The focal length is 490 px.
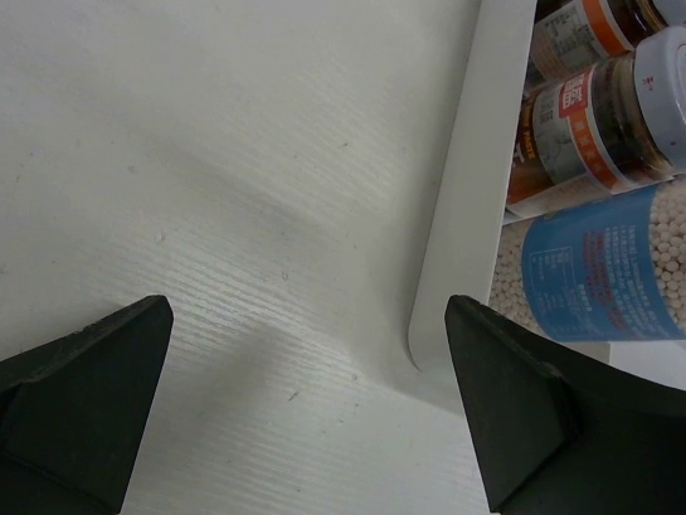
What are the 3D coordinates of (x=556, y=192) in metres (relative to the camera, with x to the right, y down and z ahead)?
(0.104, -0.032, 0.241)

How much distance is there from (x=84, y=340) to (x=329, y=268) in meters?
0.11

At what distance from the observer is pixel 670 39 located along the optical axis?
0.660ft

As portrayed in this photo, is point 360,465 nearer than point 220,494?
No

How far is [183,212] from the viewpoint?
0.17 m

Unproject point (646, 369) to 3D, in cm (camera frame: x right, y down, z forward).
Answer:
(20.0, 7.4, 33.1)

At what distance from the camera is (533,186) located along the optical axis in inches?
9.69

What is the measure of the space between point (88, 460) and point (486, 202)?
175 millimetres

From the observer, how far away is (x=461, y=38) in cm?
28.5

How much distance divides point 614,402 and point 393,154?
0.18m

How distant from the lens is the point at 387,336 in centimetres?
21.3

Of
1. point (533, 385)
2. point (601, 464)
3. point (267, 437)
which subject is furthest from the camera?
point (267, 437)

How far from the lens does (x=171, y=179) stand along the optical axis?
6.72 inches

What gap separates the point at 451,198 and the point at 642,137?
0.08 meters

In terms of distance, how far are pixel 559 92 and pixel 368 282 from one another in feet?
0.41

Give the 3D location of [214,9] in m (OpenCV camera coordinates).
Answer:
(-0.052, -0.100, 0.193)

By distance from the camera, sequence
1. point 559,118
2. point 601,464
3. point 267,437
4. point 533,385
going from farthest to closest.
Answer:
1. point 559,118
2. point 267,437
3. point 533,385
4. point 601,464

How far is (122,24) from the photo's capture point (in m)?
0.17

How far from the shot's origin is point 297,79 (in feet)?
0.69

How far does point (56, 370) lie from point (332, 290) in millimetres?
126

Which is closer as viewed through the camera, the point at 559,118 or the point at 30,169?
the point at 30,169

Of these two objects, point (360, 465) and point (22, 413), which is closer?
point (22, 413)

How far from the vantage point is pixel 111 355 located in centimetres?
10.6
